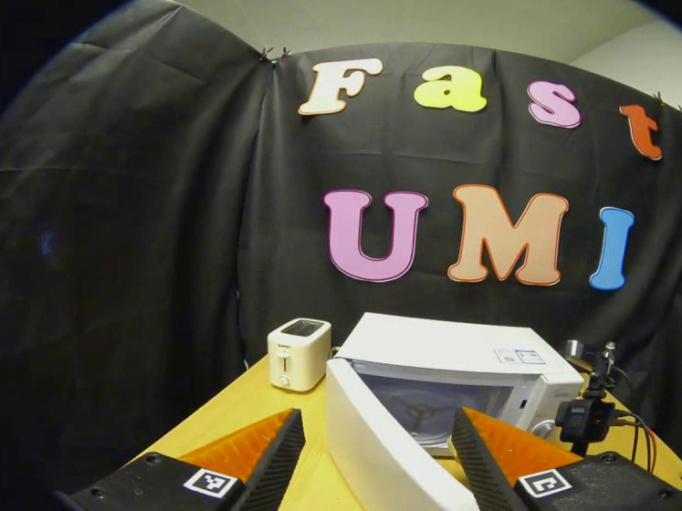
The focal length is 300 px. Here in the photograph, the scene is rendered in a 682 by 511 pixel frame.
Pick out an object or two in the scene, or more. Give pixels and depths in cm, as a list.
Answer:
- door [390, 461]: 20.7 cm

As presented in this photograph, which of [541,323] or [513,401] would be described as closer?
[513,401]

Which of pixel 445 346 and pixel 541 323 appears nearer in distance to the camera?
pixel 445 346

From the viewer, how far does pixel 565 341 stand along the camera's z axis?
2.193 feet

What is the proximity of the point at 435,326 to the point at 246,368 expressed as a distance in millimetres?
732

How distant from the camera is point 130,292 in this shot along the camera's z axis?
0.572 m

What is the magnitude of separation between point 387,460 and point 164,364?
2.286ft

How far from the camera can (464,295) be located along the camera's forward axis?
75.6 cm

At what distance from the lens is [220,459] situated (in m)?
0.080

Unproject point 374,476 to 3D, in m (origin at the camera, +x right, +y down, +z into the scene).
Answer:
(0.028, 0.279, 0.236)

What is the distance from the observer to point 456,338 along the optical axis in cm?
48.8

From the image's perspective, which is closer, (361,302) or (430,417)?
(430,417)

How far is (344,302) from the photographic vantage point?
877 millimetres

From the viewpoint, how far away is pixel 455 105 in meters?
0.764

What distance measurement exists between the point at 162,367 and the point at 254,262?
0.466 metres

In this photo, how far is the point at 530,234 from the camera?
0.686 metres

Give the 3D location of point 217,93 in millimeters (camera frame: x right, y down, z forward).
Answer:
(-412, -596, 740)

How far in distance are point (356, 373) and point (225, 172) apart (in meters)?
0.780
